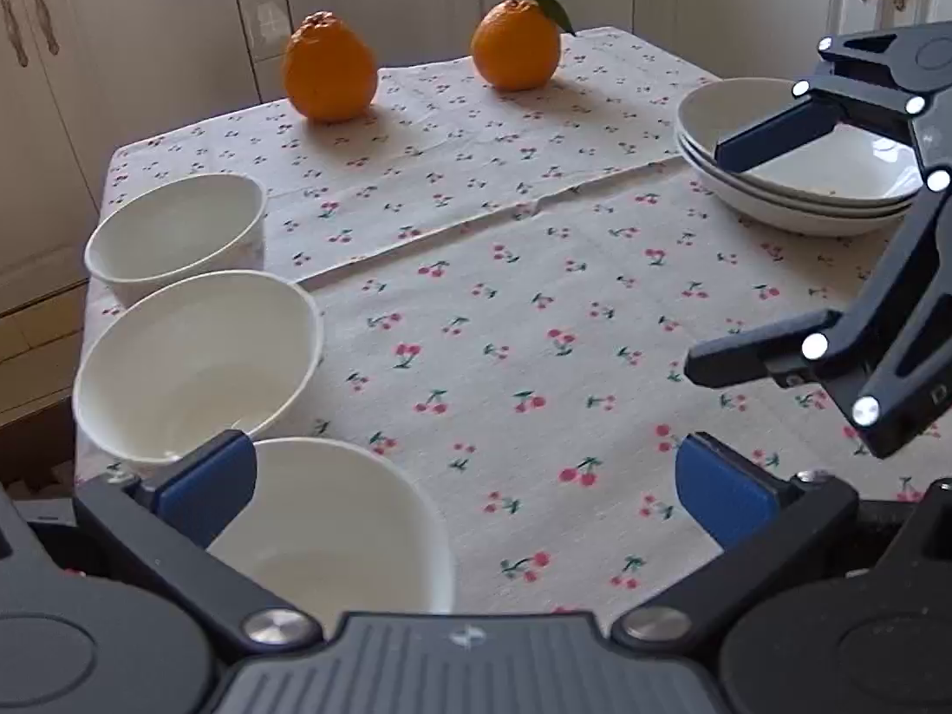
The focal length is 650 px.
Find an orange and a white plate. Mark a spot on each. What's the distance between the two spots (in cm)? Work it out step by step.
Orange: at (327, 67), depth ≈ 49.7 cm
White plate: at (852, 168), depth ≈ 40.9 cm
Gap in the image plane ≈ 40.7 cm
Depth gap = 49.7 - 40.9 = 8.8 cm
Total distance = √(gap in the image plane² + depth gap²) = √(40.7² + 8.8²) = 41.6 cm
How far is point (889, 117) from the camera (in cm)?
18.7
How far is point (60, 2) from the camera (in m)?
0.86
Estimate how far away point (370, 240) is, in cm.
39.6
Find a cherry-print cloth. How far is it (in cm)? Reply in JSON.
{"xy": [515, 270], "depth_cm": 36.5}
